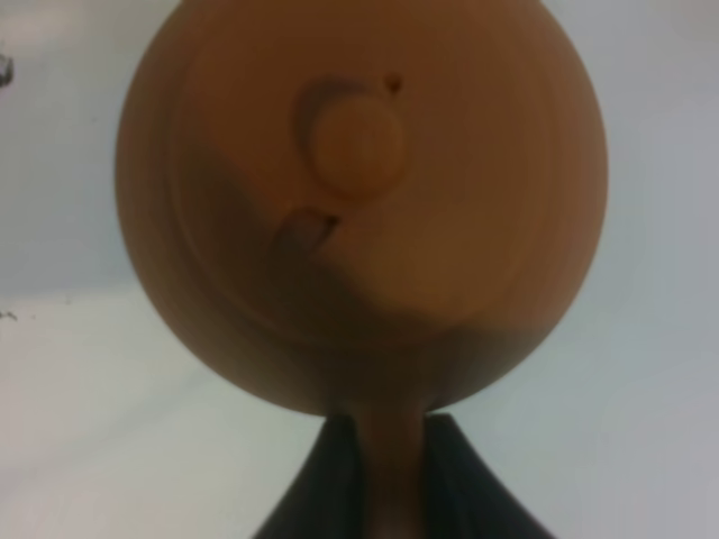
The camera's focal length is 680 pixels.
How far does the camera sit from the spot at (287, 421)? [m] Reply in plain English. The z-distance from the camera to the spot at (287, 421) is 0.269 m.
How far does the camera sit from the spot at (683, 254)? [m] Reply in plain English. The z-distance from the camera to the spot at (683, 254) is 0.261 m.
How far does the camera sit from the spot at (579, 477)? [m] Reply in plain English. The z-distance from the camera to the spot at (579, 477) is 0.303 m.
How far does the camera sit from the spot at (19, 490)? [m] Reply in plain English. The z-distance from the camera to the spot at (19, 490) is 0.243 m.
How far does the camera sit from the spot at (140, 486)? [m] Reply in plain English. The z-distance from the camera to the spot at (140, 486) is 0.290 m.
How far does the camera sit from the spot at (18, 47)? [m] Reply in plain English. The z-distance from the camera to the spot at (18, 47) is 0.167 m.
